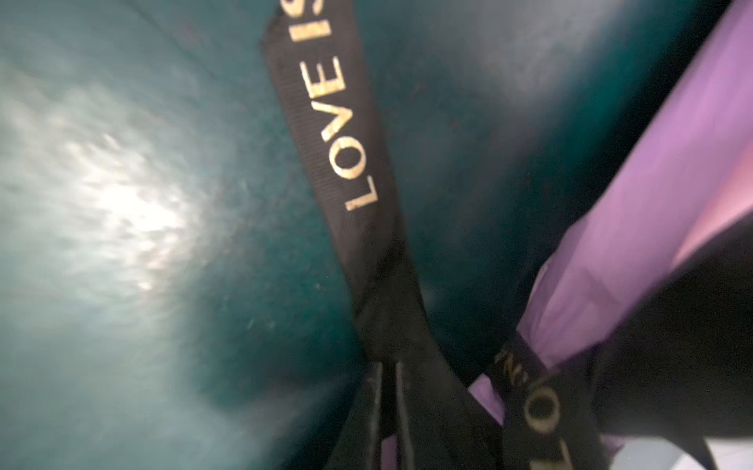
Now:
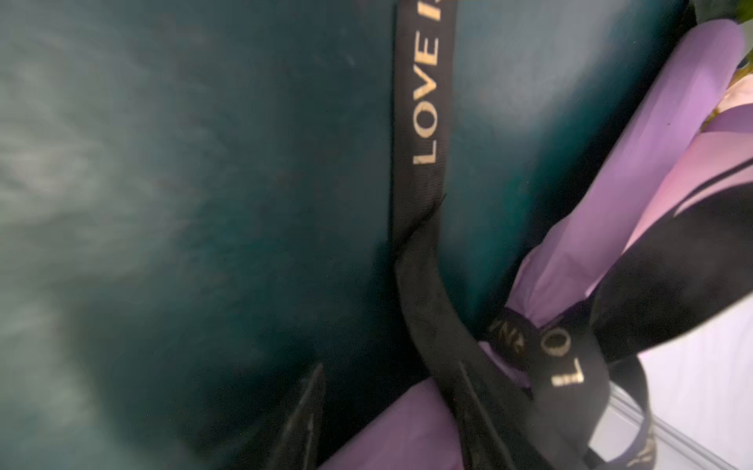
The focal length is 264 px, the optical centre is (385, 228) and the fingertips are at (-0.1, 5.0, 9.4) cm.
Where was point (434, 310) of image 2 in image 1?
[415, 356]
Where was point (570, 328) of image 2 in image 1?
[564, 392]
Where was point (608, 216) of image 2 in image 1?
[648, 210]
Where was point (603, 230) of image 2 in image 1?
[640, 232]
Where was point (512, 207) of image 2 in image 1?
[505, 214]
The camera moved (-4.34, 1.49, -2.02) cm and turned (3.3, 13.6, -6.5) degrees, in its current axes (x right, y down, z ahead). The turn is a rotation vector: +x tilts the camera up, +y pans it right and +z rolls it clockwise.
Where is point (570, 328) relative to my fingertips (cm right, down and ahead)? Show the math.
Match in image 1: (564, 392)
Lens distortion: small
With the camera's turn undone = (564, 392) rotated by (-3.3, -13.6, 6.5) degrees = (471, 408)
Parallax in x = 471 - 570 = -99 px
Pixels from centre = 471 - 385 = 86 px
Depth = (focal length * move right - pixels from centre * move ahead) / parallax = (264 * (-4.34) - 86 * (-2.02)) / (-99) = (-1145.76 - (-173.72)) / (-99) = -972.04 / (-99) = 9.8 cm
Right of the camera: about 6.9 cm
Down from the camera: about 3.5 cm
Offset = (right, down, depth) - fingertips = (6.9, 3.5, 9.8) - (-0.1, 5.0, 9.4) = (7.0, -1.5, 0.4) cm
Between the fingers? no
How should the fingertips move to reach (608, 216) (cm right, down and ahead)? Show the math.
Match in image 1: (648, 210)
Lens distortion: small
With the camera's turn undone = (648, 210) rotated by (-3.3, -13.6, 6.5) degrees = (545, 249)
Parallax in x = 545 - 608 = -63 px
Pixels from centre = 545 - 385 = 160 px
Depth = (focal length * move right - pixels from centre * move ahead) / parallax = (264 * (-4.34) - 160 * (-2.02)) / (-63) = (-1145.76 - (-323.2)) / (-63) = -822.56 / (-63) = 13.1 cm
Right of the camera = (x - centre x) * depth / focal length = (608 - 385) * 13.1 / 264 = 11.1 cm
Down from the camera = (y - centre y) * depth / focal length = (216 - 228) * 13.1 / 264 = -0.6 cm
Offset = (right, down, depth) - fingertips = (11.1, -0.6, 13.1) - (-0.1, 5.0, 9.4) = (11.2, -5.6, 3.7) cm
Between the fingers? no
